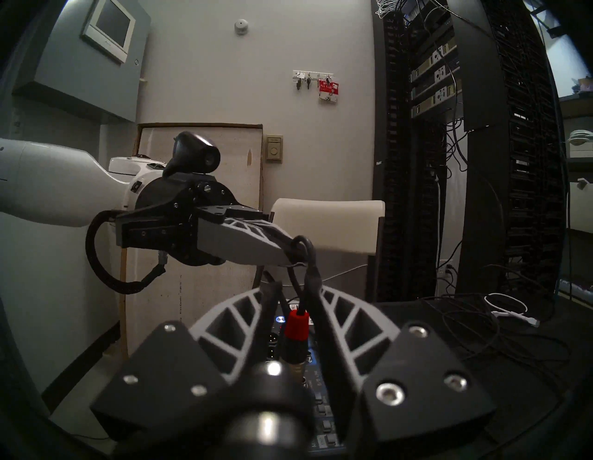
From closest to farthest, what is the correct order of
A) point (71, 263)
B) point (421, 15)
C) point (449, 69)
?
point (449, 69)
point (421, 15)
point (71, 263)

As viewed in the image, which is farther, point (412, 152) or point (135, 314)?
point (412, 152)

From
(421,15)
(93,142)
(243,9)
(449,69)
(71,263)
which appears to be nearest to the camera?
(449,69)

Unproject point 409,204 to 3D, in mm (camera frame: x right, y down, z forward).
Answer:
(566, -102, 1062)

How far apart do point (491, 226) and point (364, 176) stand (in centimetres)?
77.7

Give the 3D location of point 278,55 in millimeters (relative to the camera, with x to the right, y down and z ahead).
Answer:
(-74, -877, 1077)

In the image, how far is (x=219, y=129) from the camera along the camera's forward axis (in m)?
1.037

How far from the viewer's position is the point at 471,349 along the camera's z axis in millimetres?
267

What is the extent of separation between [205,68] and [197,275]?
3.365 ft

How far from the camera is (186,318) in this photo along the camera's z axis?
0.942 metres

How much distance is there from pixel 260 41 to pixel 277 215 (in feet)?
3.014

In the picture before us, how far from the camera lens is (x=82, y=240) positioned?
36.88 inches

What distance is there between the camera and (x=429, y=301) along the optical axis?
41.9 cm

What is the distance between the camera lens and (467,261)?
543mm

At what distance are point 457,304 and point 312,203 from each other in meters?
0.667

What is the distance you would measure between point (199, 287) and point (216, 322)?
0.989 meters

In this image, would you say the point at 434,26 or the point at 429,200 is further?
the point at 429,200

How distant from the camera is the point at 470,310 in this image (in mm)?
367

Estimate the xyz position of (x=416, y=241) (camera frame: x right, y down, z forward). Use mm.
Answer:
(621, 82, 1093)

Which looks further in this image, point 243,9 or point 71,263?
point 243,9

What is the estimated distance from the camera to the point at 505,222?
1.424 feet

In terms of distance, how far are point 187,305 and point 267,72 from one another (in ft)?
3.896

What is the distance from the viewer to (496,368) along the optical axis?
21.9 cm
